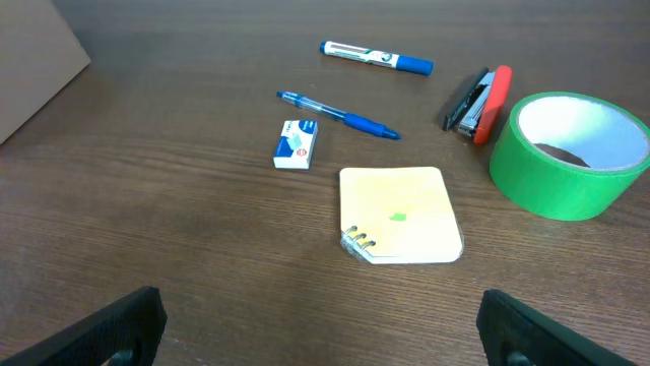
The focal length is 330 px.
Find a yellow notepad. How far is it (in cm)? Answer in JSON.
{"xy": [396, 204], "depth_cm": 24.6}
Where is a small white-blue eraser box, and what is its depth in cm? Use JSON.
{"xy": [291, 158], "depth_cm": 28.4}
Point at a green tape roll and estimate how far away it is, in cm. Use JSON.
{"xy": [538, 164], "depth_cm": 22.0}
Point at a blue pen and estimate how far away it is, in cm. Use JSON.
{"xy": [355, 121], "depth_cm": 31.7}
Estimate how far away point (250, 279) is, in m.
0.23
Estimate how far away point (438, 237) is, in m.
0.23
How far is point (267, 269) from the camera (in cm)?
23.4
